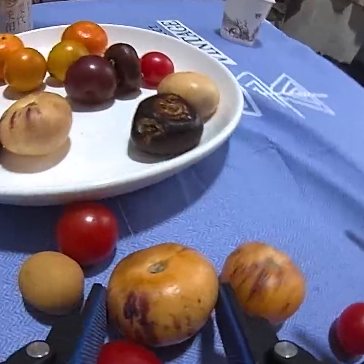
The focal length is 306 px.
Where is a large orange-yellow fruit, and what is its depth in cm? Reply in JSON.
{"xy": [162, 292], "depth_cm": 10.3}
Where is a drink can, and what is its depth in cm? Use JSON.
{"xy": [6, 12], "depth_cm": 26.2}
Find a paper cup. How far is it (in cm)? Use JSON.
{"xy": [244, 14], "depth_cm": 35.1}
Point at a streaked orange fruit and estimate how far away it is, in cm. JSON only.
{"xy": [264, 280], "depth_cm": 11.8}
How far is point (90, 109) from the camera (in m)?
0.217
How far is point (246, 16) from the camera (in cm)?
35.2
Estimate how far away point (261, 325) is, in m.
0.092
